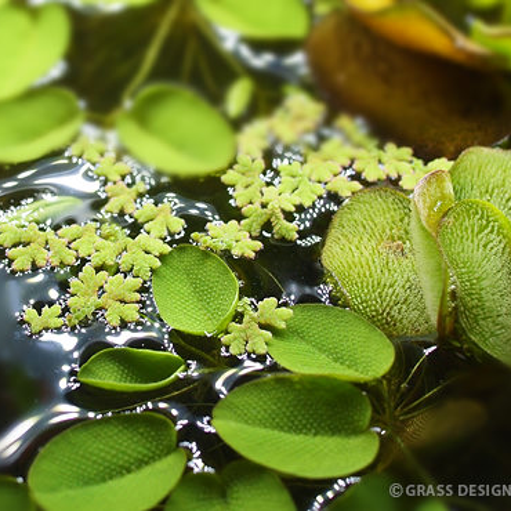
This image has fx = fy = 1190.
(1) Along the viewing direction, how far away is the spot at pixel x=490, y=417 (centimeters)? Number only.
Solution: 11.0
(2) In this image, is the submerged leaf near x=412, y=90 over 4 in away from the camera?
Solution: Yep.
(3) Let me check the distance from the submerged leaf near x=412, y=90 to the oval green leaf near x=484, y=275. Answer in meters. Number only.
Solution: 0.033
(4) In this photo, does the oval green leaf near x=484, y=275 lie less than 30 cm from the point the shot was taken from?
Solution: Yep.
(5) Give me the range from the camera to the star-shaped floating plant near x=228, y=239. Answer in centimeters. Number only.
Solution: 12.7
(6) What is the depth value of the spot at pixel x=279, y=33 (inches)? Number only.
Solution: 5.8
